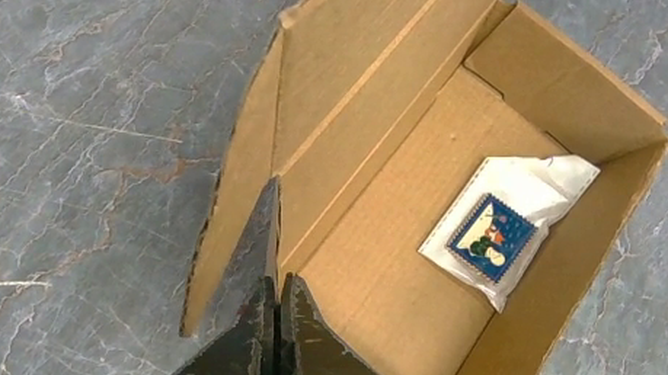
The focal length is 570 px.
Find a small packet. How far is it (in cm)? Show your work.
Pixel: (486, 240)
Opposite edges: (468, 183), (544, 237)
Span in the image = sqrt((544 - 468)^2 + (237 - 183)^2) = 93 px
Actual span ≈ 4.5 cm
Distance from the camera = focal length * actual span / span in the image = 570 * 4.5 / 93 = 27.6 cm
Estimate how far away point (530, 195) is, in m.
0.281
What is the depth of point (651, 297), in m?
0.292
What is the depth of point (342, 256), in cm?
26.6
